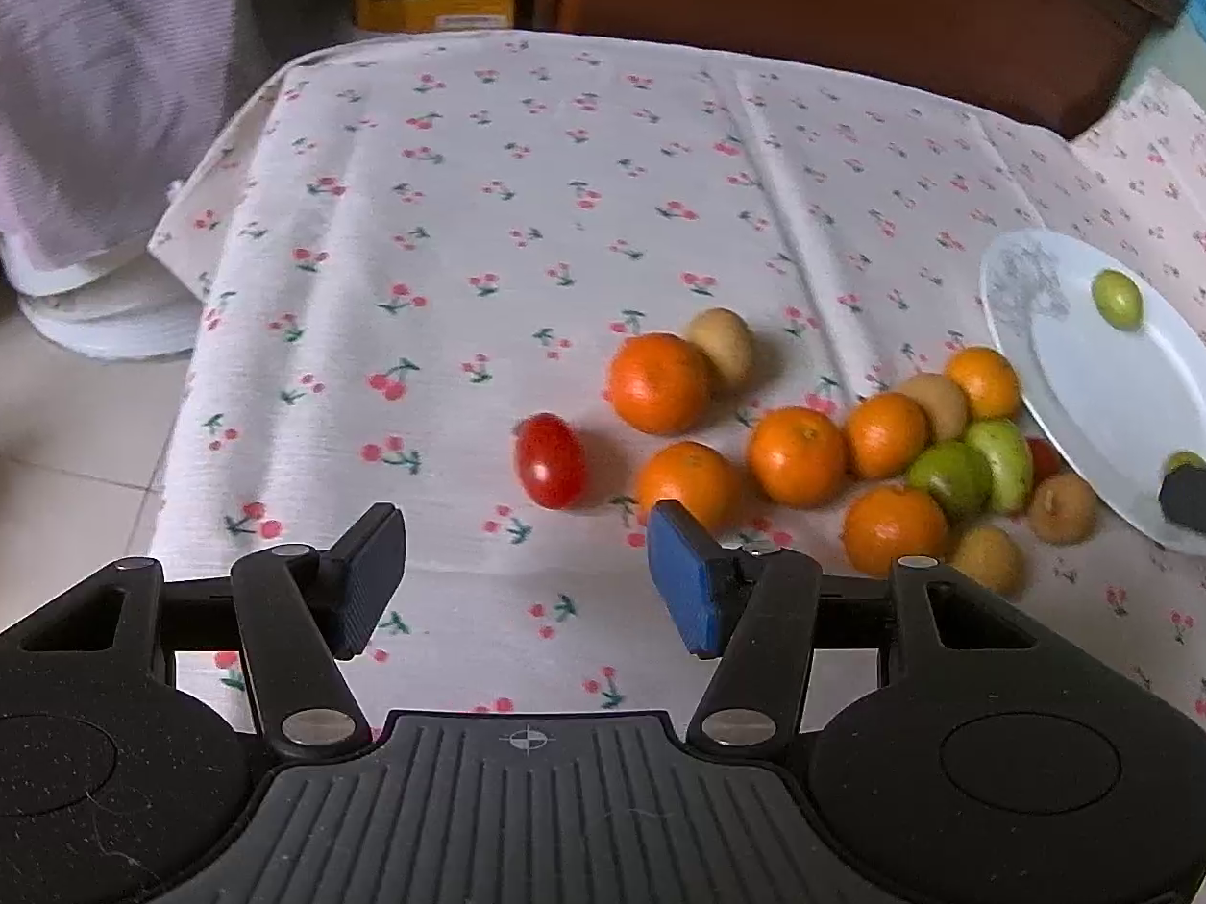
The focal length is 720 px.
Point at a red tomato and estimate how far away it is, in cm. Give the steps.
Pixel: (550, 460)
Opposite edges: (551, 414), (551, 509)
Size in pixels = 509 - 414 = 95 px
Physical size ≈ 2.9 cm
Depth = focal length * physical size / size in pixels = 720 * 2.9 / 95 = 22.0 cm
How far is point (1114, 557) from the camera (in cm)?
21.0
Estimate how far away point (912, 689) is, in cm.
6.1
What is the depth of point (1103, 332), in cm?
29.5
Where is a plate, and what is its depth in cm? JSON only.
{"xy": [1124, 398], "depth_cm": 26.5}
